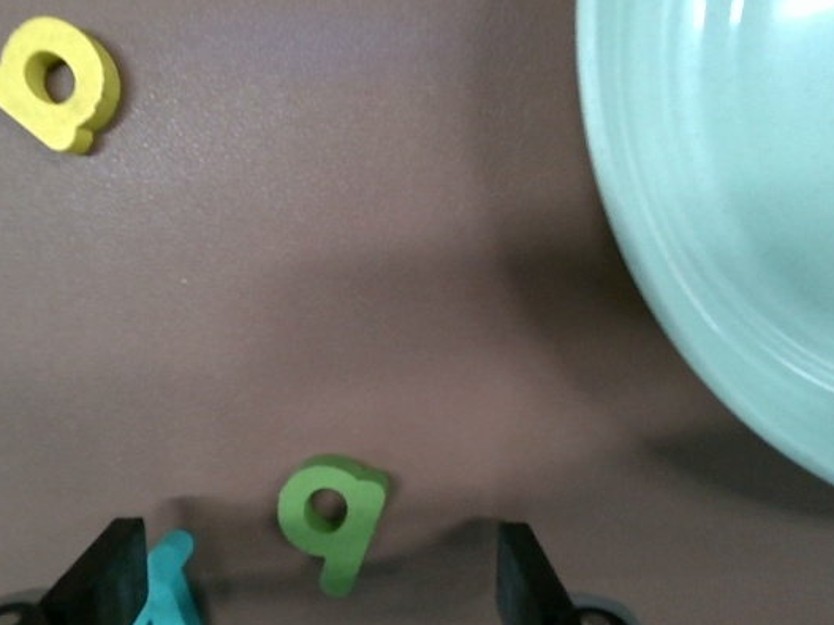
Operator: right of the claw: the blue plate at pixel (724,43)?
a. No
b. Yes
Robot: b.
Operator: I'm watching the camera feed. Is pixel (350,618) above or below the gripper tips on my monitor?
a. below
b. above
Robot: a.
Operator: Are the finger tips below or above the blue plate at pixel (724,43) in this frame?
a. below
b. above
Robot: a.
